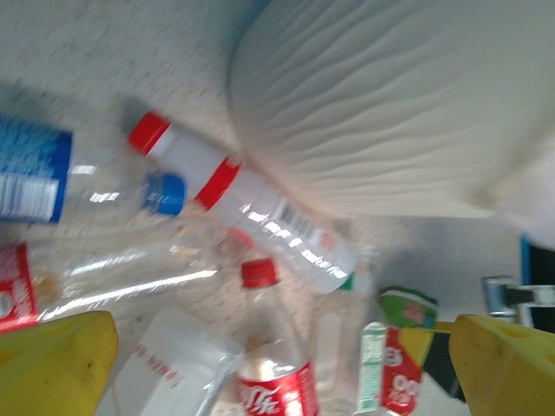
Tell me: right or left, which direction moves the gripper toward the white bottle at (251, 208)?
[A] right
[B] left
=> B
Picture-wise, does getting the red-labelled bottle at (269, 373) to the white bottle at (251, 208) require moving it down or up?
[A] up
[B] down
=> A
